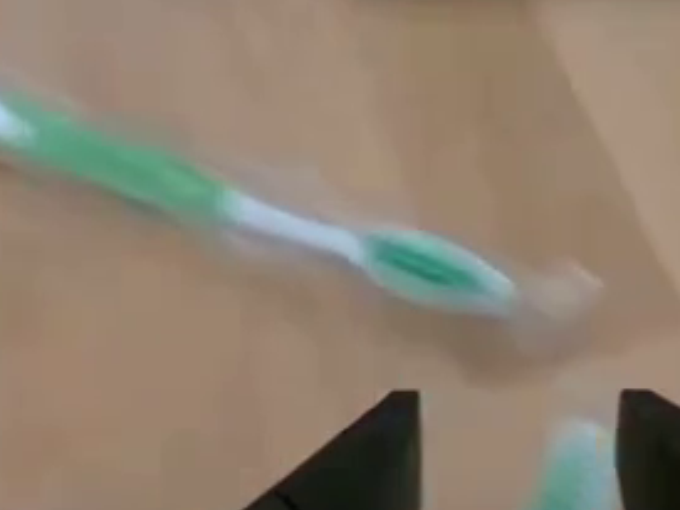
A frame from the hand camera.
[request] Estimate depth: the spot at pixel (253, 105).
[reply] 19.6cm
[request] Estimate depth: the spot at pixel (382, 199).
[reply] 17.9cm
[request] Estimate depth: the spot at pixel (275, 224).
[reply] 17.5cm
